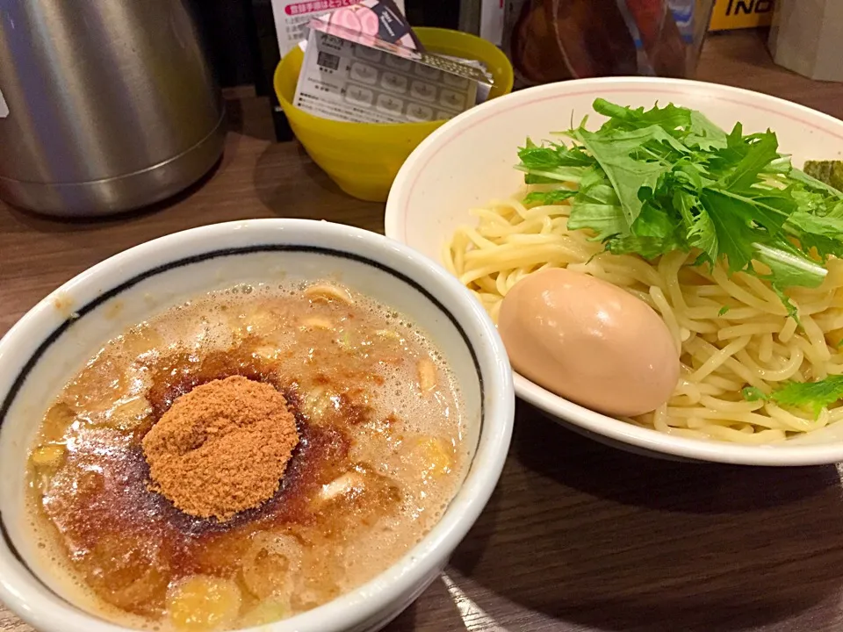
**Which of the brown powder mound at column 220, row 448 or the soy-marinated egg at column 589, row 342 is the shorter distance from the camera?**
The brown powder mound

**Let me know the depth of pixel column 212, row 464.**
~24.7 centimetres

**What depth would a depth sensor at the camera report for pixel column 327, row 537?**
~23.9 centimetres

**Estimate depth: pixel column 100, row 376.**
~27.0 centimetres

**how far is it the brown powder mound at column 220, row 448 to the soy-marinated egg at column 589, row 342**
~10.7 centimetres

